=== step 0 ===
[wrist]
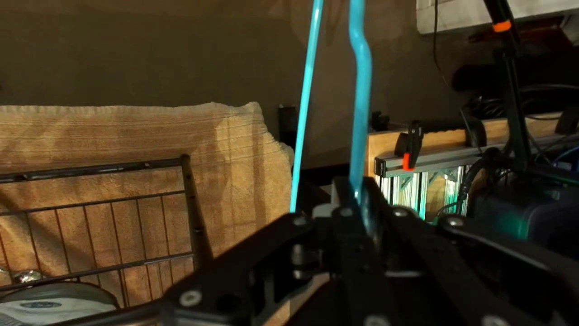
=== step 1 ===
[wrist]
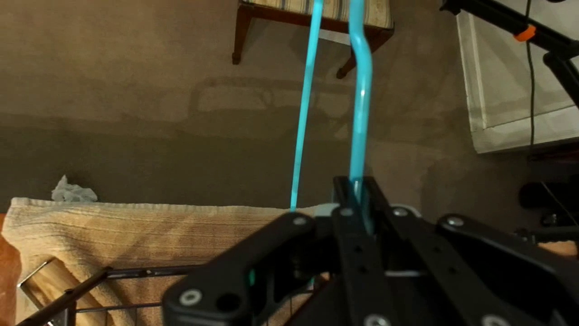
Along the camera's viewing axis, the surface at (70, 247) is 47.5 cm out.
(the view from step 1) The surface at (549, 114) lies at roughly 132.6 cm from the camera.
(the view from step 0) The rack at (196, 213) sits 33.9 cm from the camera.
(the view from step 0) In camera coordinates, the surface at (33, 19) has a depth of 107.1 cm.
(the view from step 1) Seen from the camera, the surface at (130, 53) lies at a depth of 127.8 cm.
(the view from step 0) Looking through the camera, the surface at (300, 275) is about 12.2 cm away.
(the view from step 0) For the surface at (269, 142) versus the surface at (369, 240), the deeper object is the surface at (269, 142).
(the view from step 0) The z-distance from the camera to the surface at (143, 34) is 118.4 cm.
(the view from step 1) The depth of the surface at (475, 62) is 162.3 cm.
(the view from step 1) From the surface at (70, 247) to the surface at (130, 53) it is 101.7 cm.
